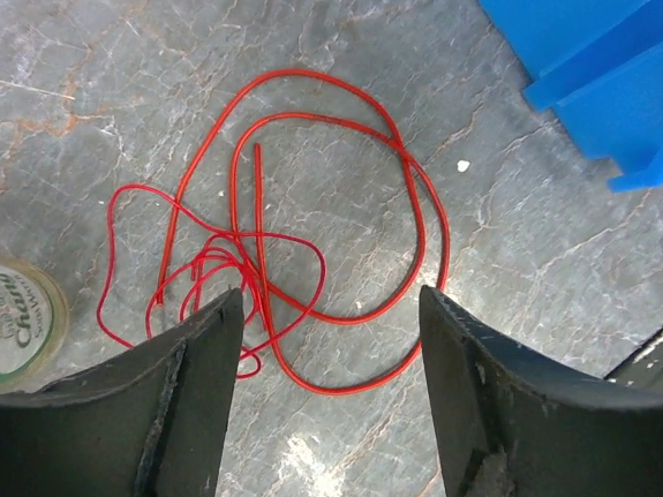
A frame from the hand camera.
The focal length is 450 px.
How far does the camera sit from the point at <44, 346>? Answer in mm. Approx. 204 mm.
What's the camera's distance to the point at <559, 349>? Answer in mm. Approx. 260 mm.
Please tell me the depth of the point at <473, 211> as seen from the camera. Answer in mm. Approx. 256 mm.
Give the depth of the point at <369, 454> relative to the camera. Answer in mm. Approx. 250 mm.
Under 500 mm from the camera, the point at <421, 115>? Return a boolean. True
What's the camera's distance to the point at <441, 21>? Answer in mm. Approx. 256 mm.
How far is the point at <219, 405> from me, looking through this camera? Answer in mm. Approx. 121 mm.
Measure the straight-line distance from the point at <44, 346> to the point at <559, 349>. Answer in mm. Approx. 268 mm.
